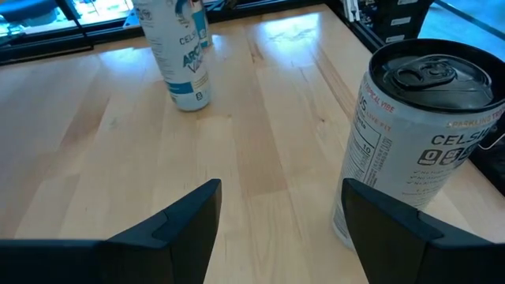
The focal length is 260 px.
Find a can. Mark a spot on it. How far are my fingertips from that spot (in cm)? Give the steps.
Where the fingertips would meet: pixel (278, 189), depth ≈ 11.0 cm
Can: pixel (166, 15), depth ≈ 25.1 cm
Forward = object depth - fingertip depth = 25.1 - 11.0 = 14.1 cm
Right of the fingertips ≈ -9.8 cm
Down from the fingertips ≈ -14.7 cm
Straight-line distance = √(forward² + right² + down²) = √(14.1² + (-9.8)² + (-14.7)²) = 22.6 cm
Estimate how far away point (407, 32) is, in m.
0.610
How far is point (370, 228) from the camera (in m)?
0.082
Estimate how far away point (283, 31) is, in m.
0.482
